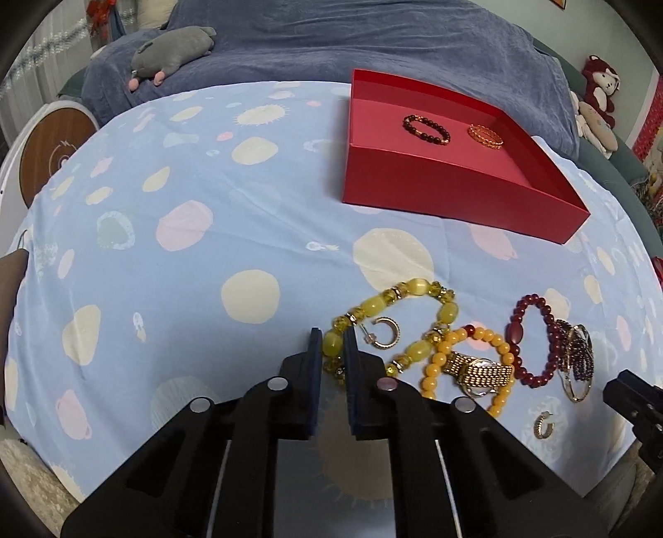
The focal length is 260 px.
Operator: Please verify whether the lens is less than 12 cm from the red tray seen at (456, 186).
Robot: no
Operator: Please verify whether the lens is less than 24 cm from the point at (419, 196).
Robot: yes
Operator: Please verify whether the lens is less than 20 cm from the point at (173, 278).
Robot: yes
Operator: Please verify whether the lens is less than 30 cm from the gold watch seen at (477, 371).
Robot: yes
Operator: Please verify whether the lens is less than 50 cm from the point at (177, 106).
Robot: yes
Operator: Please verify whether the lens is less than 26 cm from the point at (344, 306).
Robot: yes
